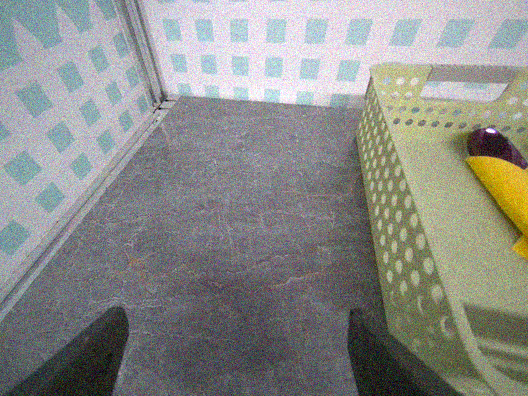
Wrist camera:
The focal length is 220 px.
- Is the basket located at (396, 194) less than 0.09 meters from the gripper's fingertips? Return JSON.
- {"estimate": false}
